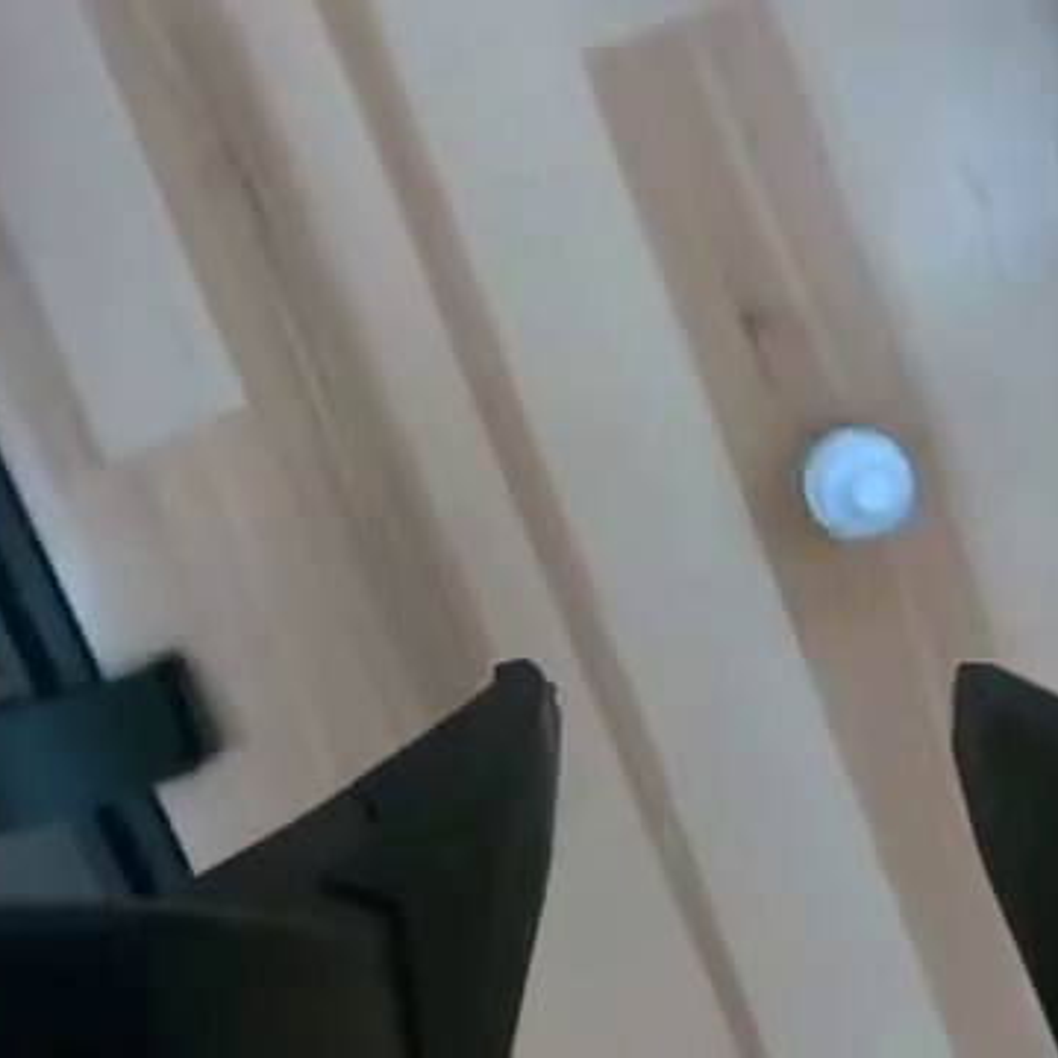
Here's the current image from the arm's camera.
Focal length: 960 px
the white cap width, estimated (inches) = 0.7
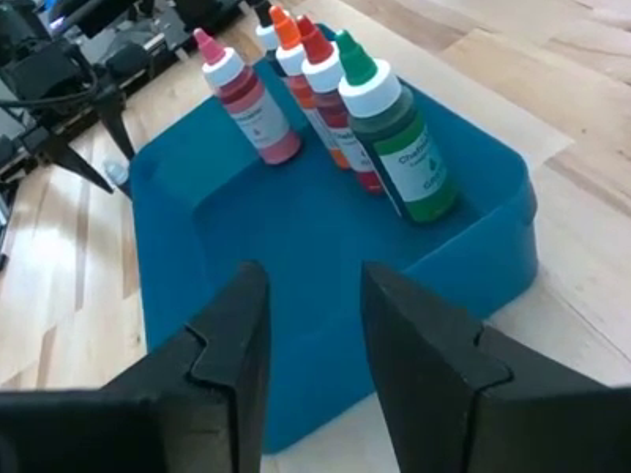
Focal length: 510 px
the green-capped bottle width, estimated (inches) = 1.2
